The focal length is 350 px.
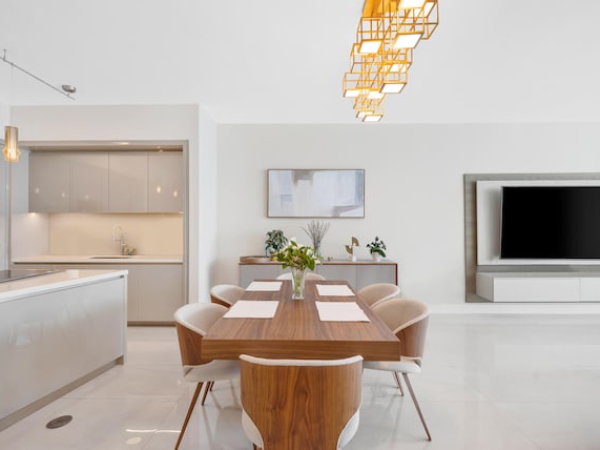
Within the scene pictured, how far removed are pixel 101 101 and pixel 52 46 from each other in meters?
1.27

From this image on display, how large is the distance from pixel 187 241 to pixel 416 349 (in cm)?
305

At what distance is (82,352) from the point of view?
278 centimetres

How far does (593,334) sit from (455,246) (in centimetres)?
183

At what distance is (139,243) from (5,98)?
2292mm

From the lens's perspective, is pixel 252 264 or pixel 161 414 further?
pixel 252 264

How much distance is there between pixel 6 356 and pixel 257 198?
350 cm

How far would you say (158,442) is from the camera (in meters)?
2.09

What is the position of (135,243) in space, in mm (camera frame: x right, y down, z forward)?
(-2350, 261, 5010)

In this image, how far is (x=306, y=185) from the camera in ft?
17.1

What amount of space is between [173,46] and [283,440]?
120 inches

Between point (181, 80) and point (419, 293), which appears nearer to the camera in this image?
point (181, 80)

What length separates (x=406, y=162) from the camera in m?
5.25

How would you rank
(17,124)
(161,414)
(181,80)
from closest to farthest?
(161,414), (181,80), (17,124)

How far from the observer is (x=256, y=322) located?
1.88 meters

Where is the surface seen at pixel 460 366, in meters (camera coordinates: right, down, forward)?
(1.48, 1.30, 3.28)

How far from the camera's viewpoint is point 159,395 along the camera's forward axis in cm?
267

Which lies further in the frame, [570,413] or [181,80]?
[181,80]

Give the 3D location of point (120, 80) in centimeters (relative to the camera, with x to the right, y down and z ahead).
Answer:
(-186, -149, 364)

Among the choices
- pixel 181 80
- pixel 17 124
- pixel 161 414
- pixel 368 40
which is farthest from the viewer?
pixel 17 124

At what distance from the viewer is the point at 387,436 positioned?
2.15m

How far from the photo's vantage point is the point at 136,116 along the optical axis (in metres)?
4.34

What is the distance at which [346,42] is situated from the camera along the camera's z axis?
9.65 feet
